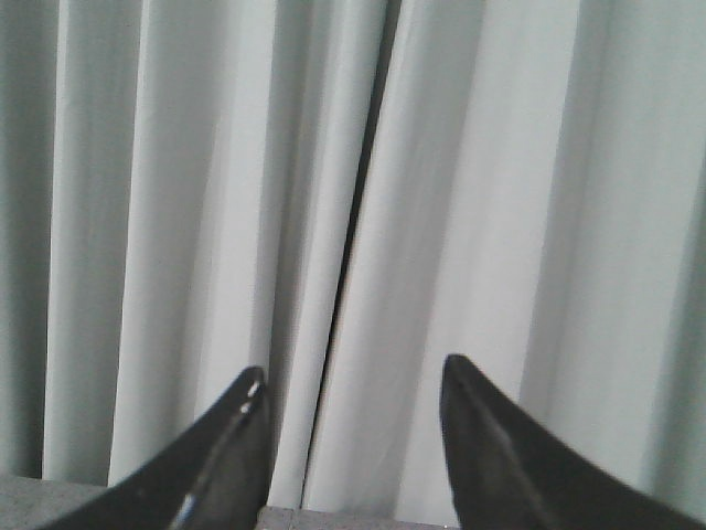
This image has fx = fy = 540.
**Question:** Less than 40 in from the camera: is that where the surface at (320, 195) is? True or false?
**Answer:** true

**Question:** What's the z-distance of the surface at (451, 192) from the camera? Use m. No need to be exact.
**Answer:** 0.66 m

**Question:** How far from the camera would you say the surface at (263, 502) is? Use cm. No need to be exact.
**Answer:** 10 cm

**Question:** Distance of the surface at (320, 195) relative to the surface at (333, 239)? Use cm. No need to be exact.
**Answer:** 5 cm

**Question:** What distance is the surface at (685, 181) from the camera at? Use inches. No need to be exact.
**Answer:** 24 in

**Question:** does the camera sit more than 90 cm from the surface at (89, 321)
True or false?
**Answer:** false

